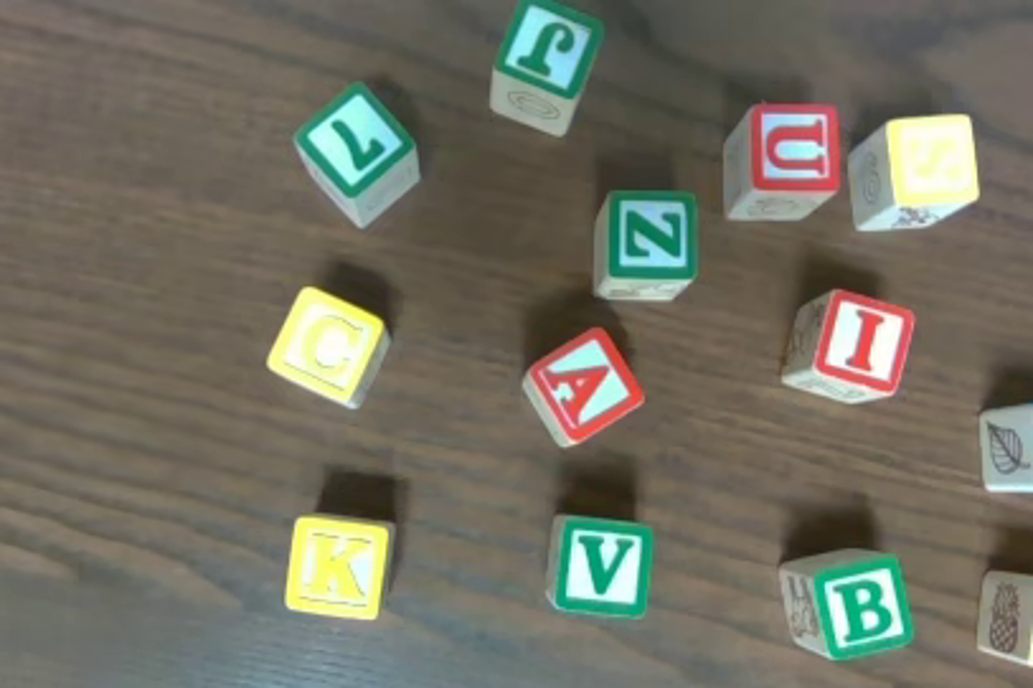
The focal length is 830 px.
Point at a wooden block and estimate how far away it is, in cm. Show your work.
Location: (549, 62)
Edges: (501, 49), (586, 81)
Span in the image = sqrt((586 - 501)^2 + (81 - 49)^2) = 91 px
Real span ≈ 3.0 cm
Distance from the camera = focal length * real span / span in the image = 830 * 3.0 / 91 = 27.4 cm
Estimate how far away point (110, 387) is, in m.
0.293
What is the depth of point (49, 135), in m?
0.296
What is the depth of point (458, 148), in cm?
30.2
